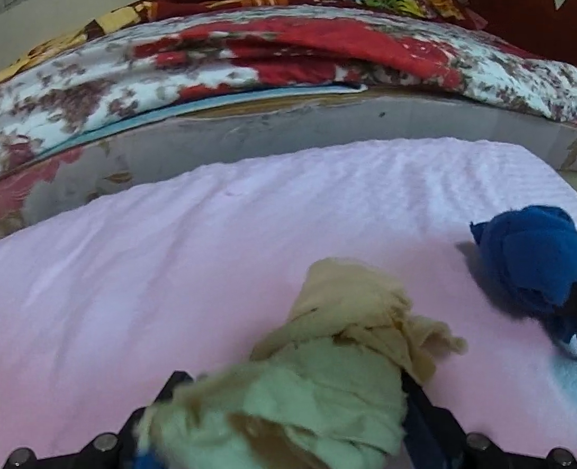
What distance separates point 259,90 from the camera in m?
0.267

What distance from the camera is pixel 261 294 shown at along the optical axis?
0.504 ft

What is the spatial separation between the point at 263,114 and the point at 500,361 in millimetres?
251

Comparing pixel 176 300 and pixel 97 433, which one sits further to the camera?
pixel 176 300

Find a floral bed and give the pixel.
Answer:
(34, 107)

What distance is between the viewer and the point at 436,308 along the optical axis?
0.479 ft

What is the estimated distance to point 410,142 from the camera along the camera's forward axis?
0.269 metres

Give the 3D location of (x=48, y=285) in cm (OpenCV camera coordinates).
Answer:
(-14.8, 2.4, 15.9)

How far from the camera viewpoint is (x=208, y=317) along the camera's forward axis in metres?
0.144

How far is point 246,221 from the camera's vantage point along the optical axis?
0.191 metres

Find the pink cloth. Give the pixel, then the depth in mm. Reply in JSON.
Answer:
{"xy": [87, 302], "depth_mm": 150}

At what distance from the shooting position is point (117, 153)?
0.247 m

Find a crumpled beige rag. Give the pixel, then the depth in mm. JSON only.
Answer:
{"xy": [320, 392], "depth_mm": 73}

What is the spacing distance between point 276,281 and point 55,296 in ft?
0.434

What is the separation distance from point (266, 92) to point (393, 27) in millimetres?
232

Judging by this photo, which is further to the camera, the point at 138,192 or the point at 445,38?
the point at 445,38

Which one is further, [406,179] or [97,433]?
[406,179]

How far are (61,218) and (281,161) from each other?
176 mm

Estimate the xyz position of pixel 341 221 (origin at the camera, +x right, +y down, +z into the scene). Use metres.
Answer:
(0.032, -0.008, 0.192)

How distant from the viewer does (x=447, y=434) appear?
0.063 metres
